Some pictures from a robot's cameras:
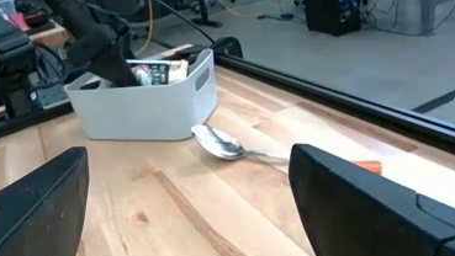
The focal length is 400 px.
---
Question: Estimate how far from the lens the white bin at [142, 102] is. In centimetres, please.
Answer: 49.8

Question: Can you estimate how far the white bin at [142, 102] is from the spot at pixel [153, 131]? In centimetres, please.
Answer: 4.3

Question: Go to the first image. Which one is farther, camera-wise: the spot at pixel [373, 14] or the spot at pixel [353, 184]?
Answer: spot at pixel [373, 14]

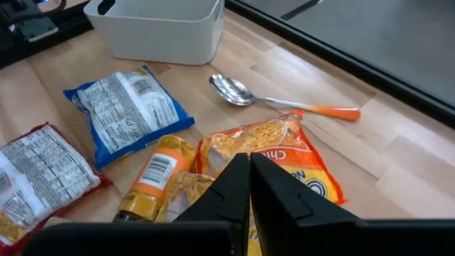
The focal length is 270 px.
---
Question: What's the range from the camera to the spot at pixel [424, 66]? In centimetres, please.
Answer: 168.6

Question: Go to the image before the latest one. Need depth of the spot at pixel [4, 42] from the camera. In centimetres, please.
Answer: 58.4

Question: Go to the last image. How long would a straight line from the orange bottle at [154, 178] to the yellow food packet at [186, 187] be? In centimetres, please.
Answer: 3.7

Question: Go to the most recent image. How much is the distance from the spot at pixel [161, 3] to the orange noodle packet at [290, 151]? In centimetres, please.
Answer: 36.0

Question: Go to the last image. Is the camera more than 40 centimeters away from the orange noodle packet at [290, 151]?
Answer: no

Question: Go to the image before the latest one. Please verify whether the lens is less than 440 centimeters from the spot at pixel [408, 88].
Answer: yes

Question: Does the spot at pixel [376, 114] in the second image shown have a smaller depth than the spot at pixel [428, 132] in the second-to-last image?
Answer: yes

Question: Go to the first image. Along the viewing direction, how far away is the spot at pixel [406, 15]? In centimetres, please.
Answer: 367.4

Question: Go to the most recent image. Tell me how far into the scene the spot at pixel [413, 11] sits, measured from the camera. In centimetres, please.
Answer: 207.7

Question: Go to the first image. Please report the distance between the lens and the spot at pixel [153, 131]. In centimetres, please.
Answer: 51.8

